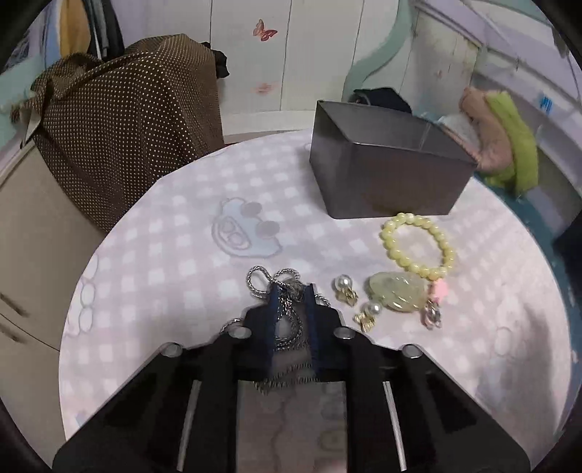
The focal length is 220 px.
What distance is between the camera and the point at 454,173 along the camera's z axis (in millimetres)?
151

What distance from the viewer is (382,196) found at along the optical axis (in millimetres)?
165

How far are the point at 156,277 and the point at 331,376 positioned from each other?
0.13 metres

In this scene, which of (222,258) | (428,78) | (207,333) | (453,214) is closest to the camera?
(207,333)

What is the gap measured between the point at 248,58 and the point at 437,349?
1304mm

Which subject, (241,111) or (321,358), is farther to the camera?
(241,111)

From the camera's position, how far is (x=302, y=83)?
41.87 inches

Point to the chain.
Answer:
(290, 317)

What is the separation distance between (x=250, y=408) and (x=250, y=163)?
212 millimetres

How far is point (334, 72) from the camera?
1.03m

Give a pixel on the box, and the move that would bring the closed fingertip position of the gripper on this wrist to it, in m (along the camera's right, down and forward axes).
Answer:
(385, 181), offset (0.070, -0.074, 0.023)

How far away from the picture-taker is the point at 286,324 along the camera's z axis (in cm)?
12.1

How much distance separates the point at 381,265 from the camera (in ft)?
0.50

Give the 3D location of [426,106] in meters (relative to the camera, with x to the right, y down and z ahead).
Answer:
(1.007, -0.952, 1.241)

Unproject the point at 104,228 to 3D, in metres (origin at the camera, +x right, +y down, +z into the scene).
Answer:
(-0.678, -0.020, 0.601)

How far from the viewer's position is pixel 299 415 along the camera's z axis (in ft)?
0.29

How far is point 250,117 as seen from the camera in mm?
1072

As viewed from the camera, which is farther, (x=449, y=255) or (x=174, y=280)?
(x=449, y=255)

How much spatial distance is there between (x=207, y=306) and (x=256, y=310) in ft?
0.15
